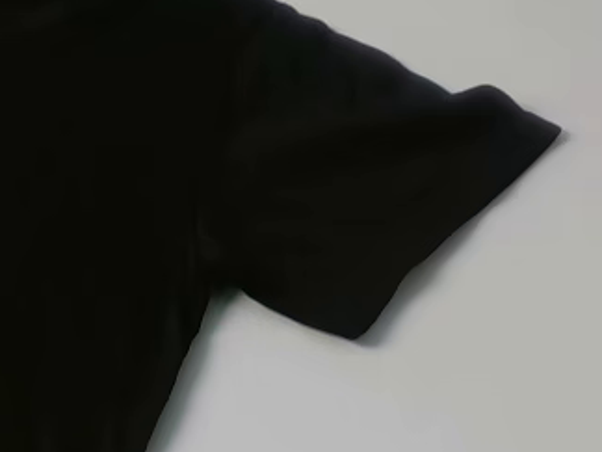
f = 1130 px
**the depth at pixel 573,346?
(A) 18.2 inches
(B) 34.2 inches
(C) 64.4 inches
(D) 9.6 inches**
(A) 18.2 inches

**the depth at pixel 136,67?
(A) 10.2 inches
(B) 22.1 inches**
(B) 22.1 inches

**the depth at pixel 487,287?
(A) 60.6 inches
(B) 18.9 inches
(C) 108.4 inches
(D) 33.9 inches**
(B) 18.9 inches

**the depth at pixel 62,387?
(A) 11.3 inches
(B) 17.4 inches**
(B) 17.4 inches

